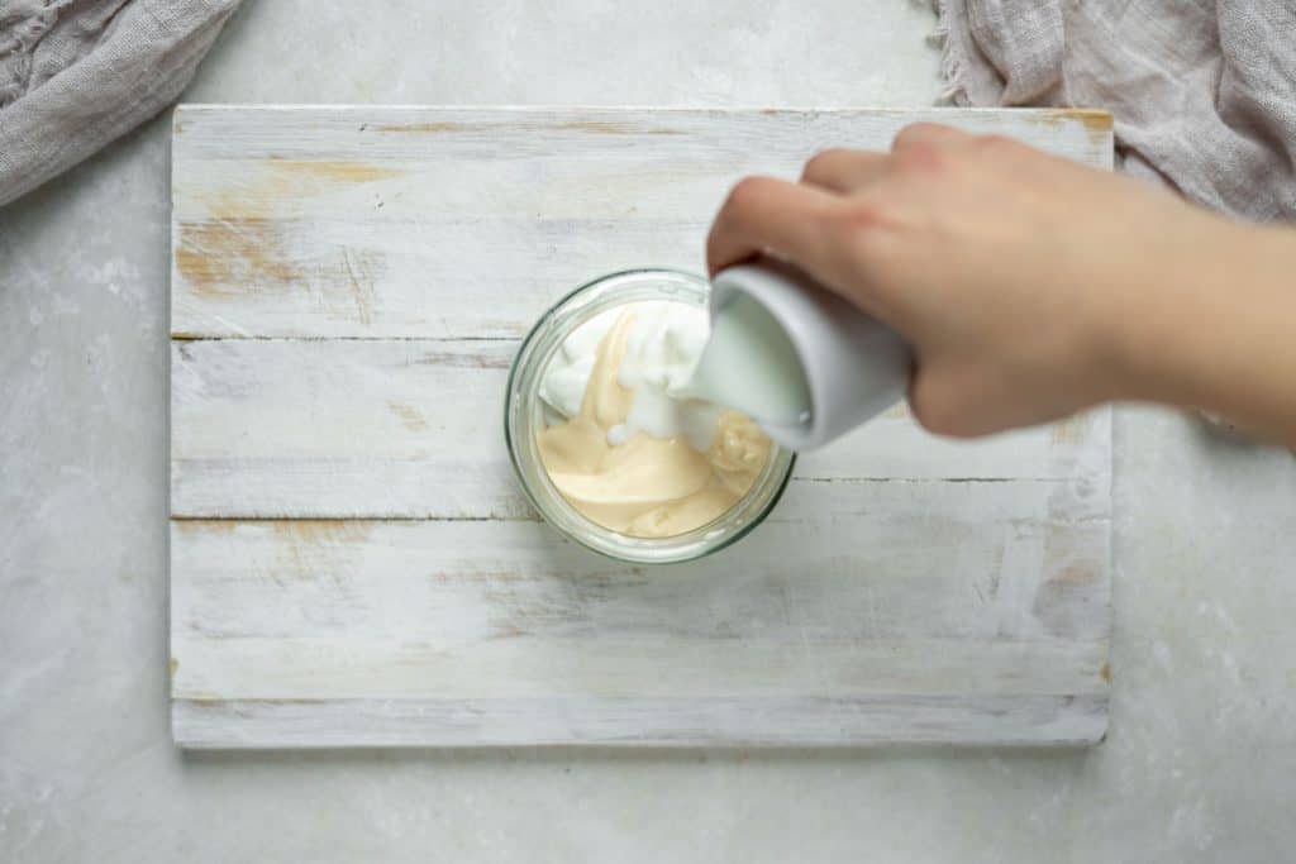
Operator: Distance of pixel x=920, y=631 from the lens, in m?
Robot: 0.631 metres.
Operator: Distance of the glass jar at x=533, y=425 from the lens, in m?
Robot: 0.591 metres.
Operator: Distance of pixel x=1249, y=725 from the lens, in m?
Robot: 0.676 metres.
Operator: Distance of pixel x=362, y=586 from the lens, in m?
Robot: 0.628 metres.
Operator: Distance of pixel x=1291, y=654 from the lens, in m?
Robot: 0.675 metres.
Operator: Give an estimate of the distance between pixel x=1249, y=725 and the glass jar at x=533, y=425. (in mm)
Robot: 296 millimetres.
